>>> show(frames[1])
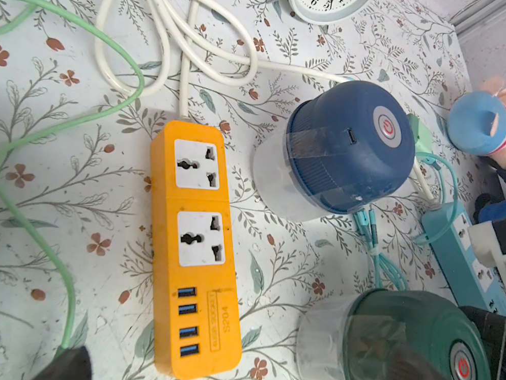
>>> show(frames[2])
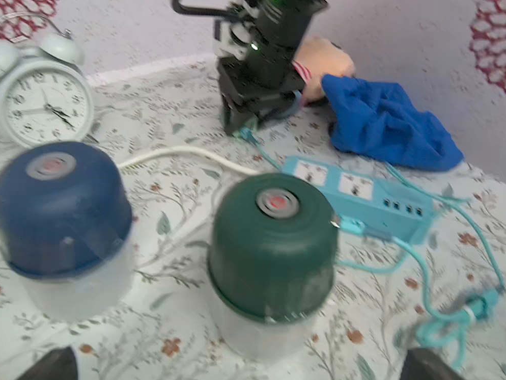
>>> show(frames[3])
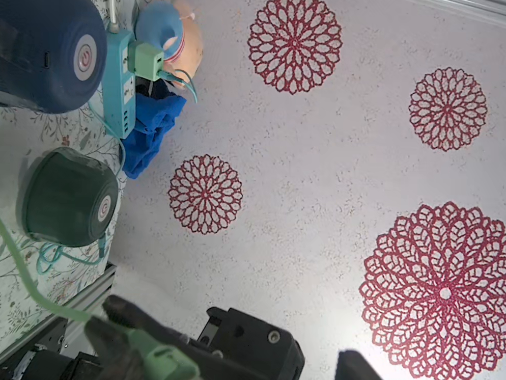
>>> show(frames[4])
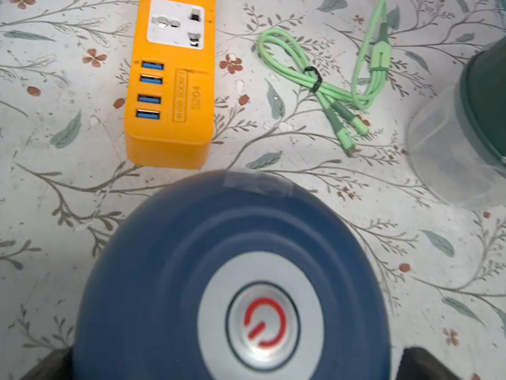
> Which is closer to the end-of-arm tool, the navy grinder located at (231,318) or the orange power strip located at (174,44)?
the navy grinder
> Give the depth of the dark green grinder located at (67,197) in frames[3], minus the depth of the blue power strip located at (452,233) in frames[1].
-8.7 centimetres
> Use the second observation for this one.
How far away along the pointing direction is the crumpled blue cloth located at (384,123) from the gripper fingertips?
about 35.9 centimetres
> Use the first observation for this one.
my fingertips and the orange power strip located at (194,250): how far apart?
about 13.1 centimetres
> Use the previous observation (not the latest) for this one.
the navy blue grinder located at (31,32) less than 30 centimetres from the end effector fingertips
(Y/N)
Y
